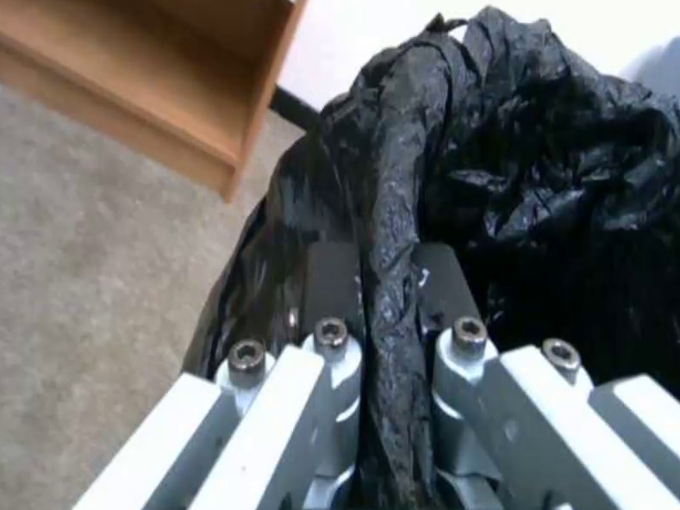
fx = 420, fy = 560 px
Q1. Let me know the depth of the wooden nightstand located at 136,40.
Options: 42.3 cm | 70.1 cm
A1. 70.1 cm

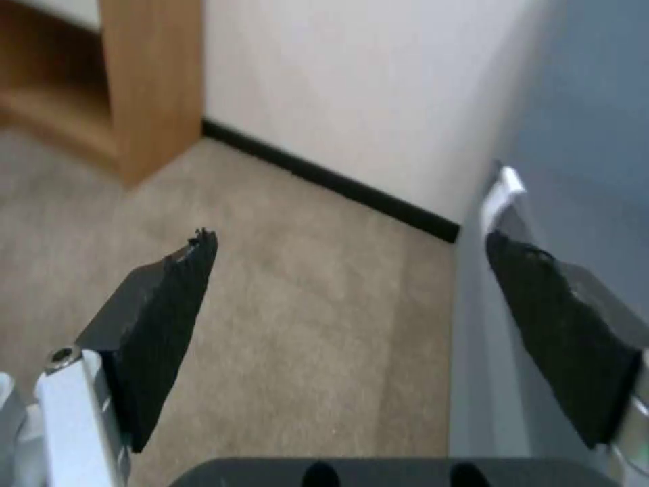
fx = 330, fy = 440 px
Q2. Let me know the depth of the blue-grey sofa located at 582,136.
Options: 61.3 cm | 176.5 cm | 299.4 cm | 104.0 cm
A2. 61.3 cm

